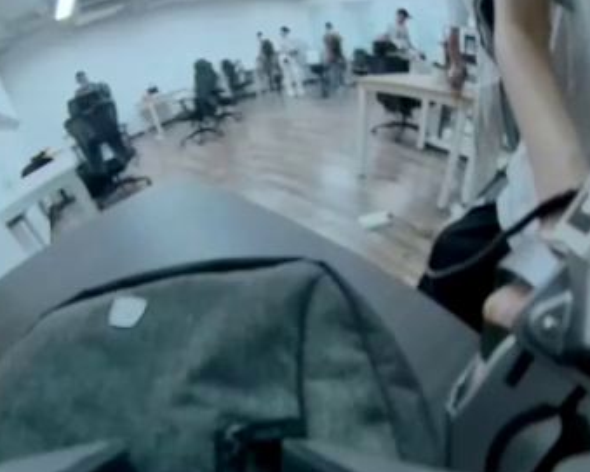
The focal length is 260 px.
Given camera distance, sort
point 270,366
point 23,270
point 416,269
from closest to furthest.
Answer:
point 270,366 < point 23,270 < point 416,269

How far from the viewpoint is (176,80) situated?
4.388m

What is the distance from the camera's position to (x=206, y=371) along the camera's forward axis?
0.093 meters

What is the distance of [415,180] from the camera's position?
225.3 centimetres

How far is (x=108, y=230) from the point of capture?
0.412 meters

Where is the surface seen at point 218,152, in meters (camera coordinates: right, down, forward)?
(-0.834, -1.003, 3.044)

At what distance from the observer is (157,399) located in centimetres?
8.0

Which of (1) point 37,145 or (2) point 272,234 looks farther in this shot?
(1) point 37,145

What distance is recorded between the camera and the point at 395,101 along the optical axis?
3149 millimetres

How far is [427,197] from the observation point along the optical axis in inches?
79.74

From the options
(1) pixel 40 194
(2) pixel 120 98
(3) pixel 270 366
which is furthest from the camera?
(2) pixel 120 98

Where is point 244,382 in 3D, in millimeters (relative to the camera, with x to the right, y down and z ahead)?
(-18, 60, 96)

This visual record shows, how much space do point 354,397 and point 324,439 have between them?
2.4cm

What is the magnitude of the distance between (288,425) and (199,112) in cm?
441.5

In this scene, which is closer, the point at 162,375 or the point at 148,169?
the point at 162,375

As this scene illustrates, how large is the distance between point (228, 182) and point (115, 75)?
342.1cm

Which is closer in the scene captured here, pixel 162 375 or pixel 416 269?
pixel 162 375

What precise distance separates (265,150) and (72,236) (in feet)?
8.695

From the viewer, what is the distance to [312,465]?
5.7cm

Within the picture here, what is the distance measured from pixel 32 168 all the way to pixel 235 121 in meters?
2.994

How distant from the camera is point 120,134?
7.148ft

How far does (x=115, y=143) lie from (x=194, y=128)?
2.021m

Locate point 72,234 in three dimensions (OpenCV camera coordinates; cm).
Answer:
(-44.3, -3.2, 41.8)
